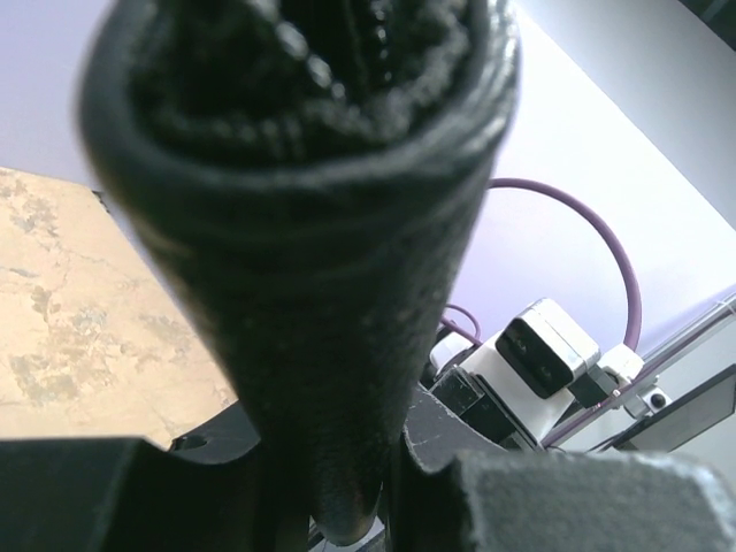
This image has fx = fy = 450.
The distance from the camera to pixel (484,482) is 3cm.
Looking at pixel (16,309) and pixel (63,192), the one further back is pixel (63,192).
Pixel (478,465) lies at roughly 3cm from the camera.
Relative to the camera, pixel (584,183) sits at a depth of 82cm.
